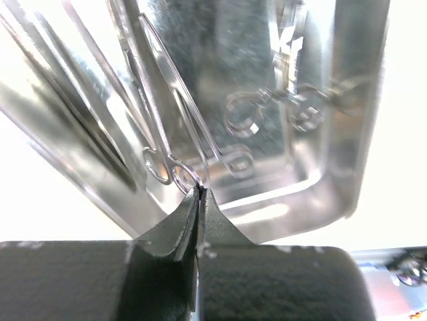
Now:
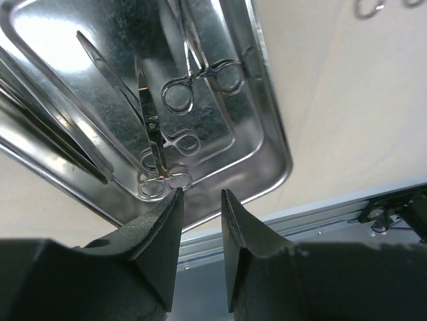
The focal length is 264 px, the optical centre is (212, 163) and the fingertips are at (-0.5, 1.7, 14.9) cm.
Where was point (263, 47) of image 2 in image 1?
[379, 84]
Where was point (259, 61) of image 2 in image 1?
[366, 97]
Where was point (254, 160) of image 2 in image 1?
[304, 192]
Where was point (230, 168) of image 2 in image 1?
[276, 198]
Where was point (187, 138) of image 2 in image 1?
[239, 158]
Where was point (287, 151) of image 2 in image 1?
[355, 194]
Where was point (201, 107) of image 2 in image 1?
[265, 127]
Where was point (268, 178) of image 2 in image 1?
[319, 217]
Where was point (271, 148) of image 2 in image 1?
[332, 184]
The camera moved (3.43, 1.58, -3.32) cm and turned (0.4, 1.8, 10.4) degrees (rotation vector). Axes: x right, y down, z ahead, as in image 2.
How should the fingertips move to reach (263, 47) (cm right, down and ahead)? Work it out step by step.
In image 1: (379, 84)
Lens distortion: small
With the camera's turn undone = (379, 84) rotated by (-0.4, -1.8, -10.4) degrees = (351, 60)
Parallax in x = 351 - 263 = 88 px
Pixels from centre = 351 - 212 = 139 px
Depth = (focal length * move right - pixels from centre * move ahead) / parallax = (264 * 3.43 - 139 * (-3.32)) / 88 = (905.52 - (-461.48)) / 88 = 1367 / 88 = 15.5 cm
Right of the camera = (x - centre x) * depth / focal length = (263 - 212) * 15.5 / 264 = 3.0 cm
Down from the camera = (y - centre y) * depth / focal length = (47 - 163) * 15.5 / 264 = -6.8 cm
Offset = (right, down, depth) - fingertips = (3.0, -6.8, 15.5) - (-0.5, 1.7, 14.9) = (3.5, -8.5, 0.6) cm
Would closing now pinch that exact spot? no
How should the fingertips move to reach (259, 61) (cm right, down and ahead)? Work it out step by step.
In image 1: (366, 97)
Lens distortion: small
With the camera's turn undone = (366, 97) rotated by (-0.4, -1.8, -10.4) degrees = (341, 75)
Parallax in x = 341 - 259 = 82 px
Pixels from centre = 341 - 212 = 129 px
Depth = (focal length * move right - pixels from centre * move ahead) / parallax = (264 * 3.43 - 129 * (-3.32)) / 82 = (905.52 - (-428.28)) / 82 = 1333.8 / 82 = 16.3 cm
Right of the camera = (x - centre x) * depth / focal length = (259 - 212) * 16.3 / 264 = 2.9 cm
Down from the camera = (y - centre y) * depth / focal length = (61 - 163) * 16.3 / 264 = -6.3 cm
Offset = (right, down, depth) - fingertips = (2.9, -6.3, 16.3) - (-0.5, 1.7, 14.9) = (3.4, -8.0, 1.4) cm
Would closing now pinch that exact spot? no
